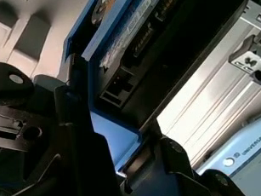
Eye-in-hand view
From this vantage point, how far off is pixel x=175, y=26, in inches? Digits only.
4.8
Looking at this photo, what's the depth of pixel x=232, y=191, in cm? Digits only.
12.1
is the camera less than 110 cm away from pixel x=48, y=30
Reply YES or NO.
YES
